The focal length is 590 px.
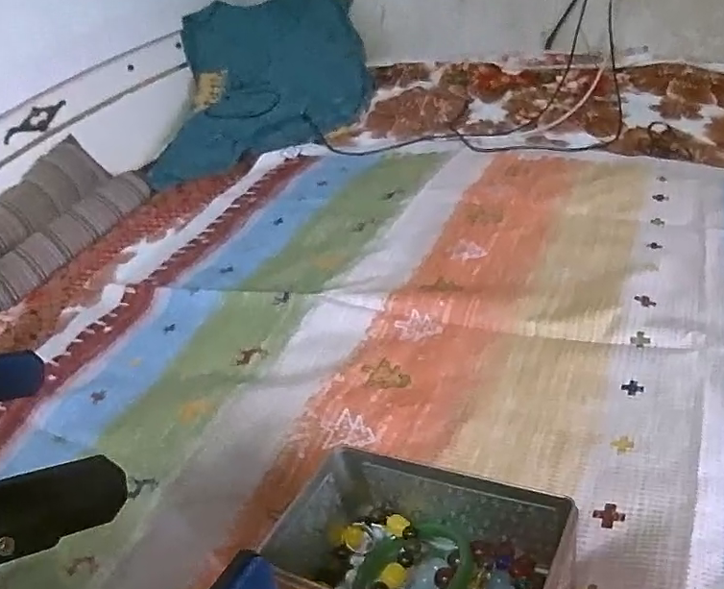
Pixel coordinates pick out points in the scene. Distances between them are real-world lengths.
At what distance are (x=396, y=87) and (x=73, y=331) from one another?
75.8cm

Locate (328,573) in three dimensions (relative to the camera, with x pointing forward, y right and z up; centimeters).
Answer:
(31.6, -2.5, -15.8)

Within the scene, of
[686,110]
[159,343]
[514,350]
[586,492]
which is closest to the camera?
[586,492]

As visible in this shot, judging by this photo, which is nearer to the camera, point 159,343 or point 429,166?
point 159,343

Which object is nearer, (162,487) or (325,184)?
(162,487)

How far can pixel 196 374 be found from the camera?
20.75 inches

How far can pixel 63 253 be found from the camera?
84.7 cm

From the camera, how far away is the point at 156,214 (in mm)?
916

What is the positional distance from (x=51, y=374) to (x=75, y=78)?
0.742m

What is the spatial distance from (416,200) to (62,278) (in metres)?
0.523

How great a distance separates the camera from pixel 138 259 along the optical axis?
0.789 meters

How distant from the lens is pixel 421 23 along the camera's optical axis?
46.64 inches

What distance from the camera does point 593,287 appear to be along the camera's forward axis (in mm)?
511

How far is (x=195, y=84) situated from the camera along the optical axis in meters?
1.233

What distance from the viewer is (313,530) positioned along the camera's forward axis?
307mm

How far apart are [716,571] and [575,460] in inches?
4.81

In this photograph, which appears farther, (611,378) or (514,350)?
(514,350)

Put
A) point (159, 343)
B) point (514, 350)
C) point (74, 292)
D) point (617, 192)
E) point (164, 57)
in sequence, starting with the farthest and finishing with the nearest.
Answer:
point (164, 57)
point (74, 292)
point (617, 192)
point (159, 343)
point (514, 350)

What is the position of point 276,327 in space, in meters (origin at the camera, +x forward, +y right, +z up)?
(0.557, -0.082, -0.029)

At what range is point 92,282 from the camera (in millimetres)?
763

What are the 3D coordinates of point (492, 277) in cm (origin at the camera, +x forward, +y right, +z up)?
(56.3, 12.5, 1.8)

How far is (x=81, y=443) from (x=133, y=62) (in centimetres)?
96.7

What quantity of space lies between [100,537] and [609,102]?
946mm
